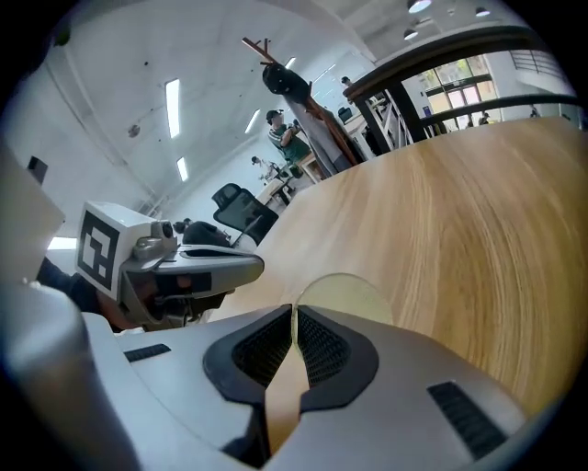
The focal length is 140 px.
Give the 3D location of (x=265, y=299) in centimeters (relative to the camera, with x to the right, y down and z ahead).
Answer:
(-7.1, 15.6, 31.9)

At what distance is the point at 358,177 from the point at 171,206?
17.839 ft

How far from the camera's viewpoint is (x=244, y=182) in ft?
15.728

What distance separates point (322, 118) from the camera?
0.663 m

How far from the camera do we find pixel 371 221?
9.92 inches

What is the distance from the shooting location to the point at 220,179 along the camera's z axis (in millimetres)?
4392

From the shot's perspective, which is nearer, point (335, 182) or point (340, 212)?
point (340, 212)

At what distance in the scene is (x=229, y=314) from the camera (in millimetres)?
388

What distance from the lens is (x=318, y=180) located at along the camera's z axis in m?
2.023

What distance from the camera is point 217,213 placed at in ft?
3.804

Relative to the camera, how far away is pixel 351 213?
314mm

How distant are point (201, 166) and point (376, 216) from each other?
5721 millimetres

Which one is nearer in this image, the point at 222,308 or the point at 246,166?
the point at 222,308

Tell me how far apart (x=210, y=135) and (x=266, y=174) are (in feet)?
8.583

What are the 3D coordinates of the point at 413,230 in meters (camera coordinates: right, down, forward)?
(0.183, -0.009, 0.173)

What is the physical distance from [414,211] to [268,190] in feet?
12.168

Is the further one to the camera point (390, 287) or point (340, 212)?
point (340, 212)
